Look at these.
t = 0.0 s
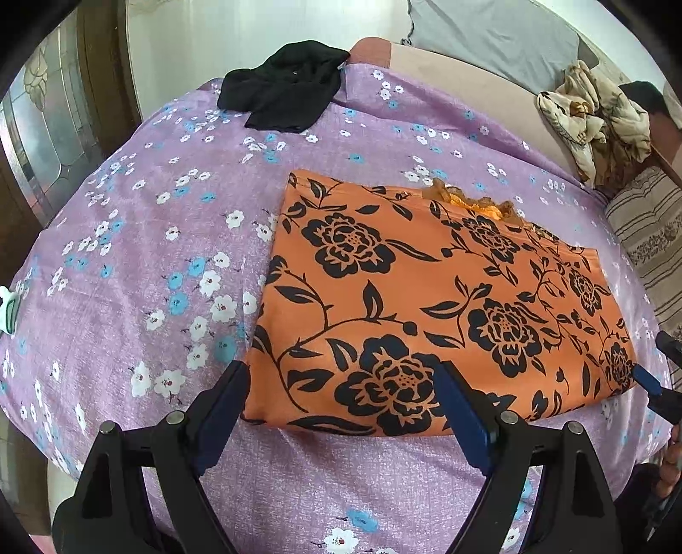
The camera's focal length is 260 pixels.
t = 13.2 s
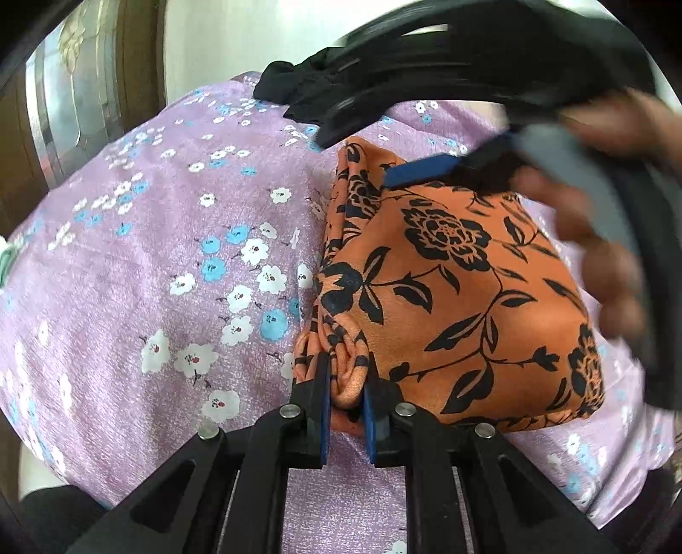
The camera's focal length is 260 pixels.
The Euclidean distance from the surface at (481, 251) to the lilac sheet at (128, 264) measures 281 mm.
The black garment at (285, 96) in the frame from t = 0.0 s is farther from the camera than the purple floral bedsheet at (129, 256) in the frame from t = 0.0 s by 179 mm.
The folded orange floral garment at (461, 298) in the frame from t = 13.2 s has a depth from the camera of 155 mm.
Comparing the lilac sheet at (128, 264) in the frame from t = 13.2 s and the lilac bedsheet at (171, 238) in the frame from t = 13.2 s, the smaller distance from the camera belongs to the lilac sheet.
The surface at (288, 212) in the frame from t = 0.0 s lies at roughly 237 mm from the camera.
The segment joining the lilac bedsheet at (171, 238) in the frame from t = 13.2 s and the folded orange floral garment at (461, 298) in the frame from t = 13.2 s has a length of 225 mm.
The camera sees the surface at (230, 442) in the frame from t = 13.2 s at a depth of 66 mm.
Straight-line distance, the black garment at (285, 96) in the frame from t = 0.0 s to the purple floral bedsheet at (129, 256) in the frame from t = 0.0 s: 405 mm.
